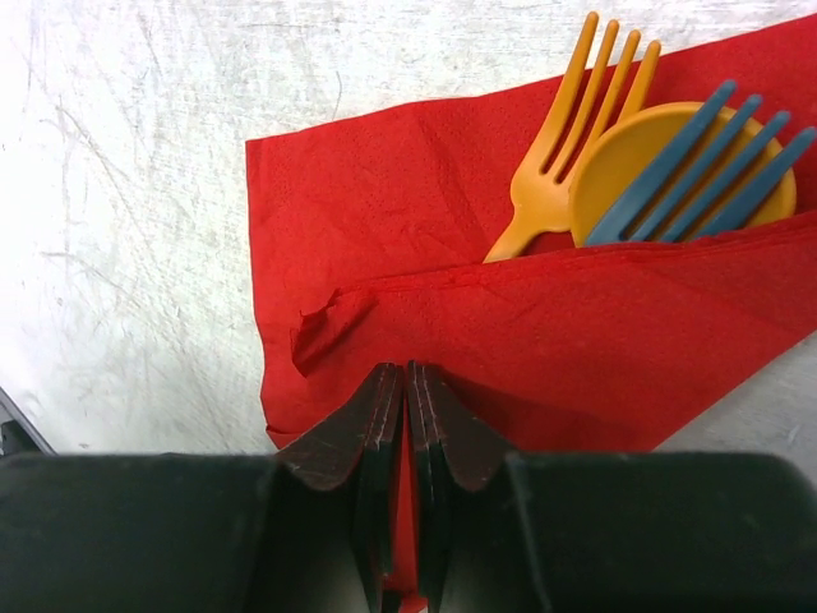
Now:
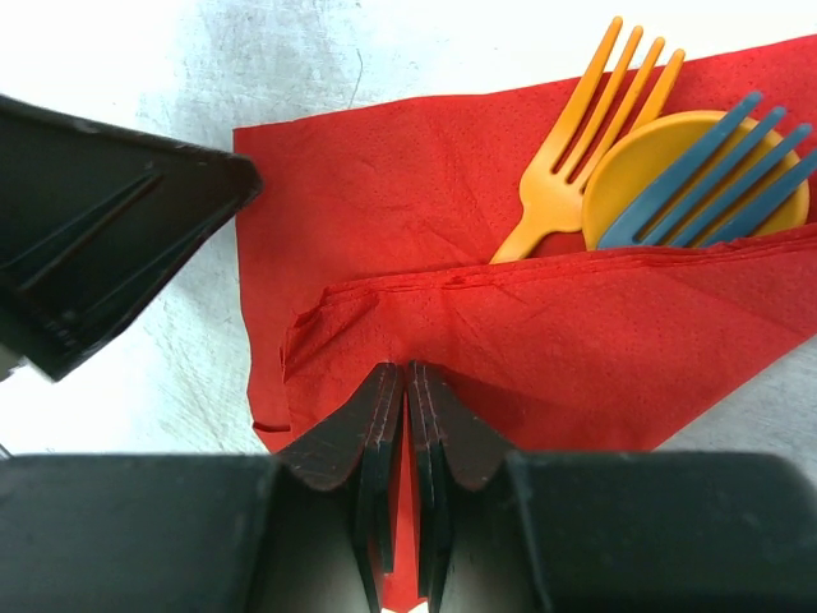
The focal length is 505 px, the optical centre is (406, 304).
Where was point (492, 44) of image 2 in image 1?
[452, 63]
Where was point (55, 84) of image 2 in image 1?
[89, 111]
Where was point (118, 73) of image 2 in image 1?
[139, 99]
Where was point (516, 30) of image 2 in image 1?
[473, 49]
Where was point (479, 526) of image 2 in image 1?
on the gripper
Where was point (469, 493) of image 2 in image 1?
on the gripper
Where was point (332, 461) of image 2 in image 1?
on the gripper
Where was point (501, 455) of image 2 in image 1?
on the gripper
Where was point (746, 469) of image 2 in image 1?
on the gripper
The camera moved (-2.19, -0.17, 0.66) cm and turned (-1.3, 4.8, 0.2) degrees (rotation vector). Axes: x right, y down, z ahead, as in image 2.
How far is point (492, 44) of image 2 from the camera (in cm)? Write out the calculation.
Same point in image 1: (452, 63)
Lens distortion: small
Corrected for the turn = (452, 63) rotated by (1.3, -4.8, -0.2) degrees = (409, 50)
Disparity in x = 409 − 492 = -83 px
Pixels from centre = 409 − 406 = 3 px
Depth = (focal length × move right − pixels from centre × move ahead) / disparity = (505 × (-2.19) − 3 × 0.66) / (-83) = (-1105.95 − 1.98) / (-83) = -1107.93 / (-83) = 13.3 cm
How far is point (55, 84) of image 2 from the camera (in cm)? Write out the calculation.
Same point in image 1: (89, 111)
Lens distortion: small
Corrected for the turn = (89, 111) rotated by (1.3, -4.8, -0.2) degrees = (22, 87)
Disparity in x = 22 − 55 = -33 px
Pixels from centre = 22 − 406 = -384 px
Depth = (focal length × move right − pixels from centre × move ahead) / disparity = (505 × (-2.19) − (-384) × 0.66) / (-33) = (-1105.95 − (-253.44)) / (-33) = -852.51 / (-33) = 25.8 cm
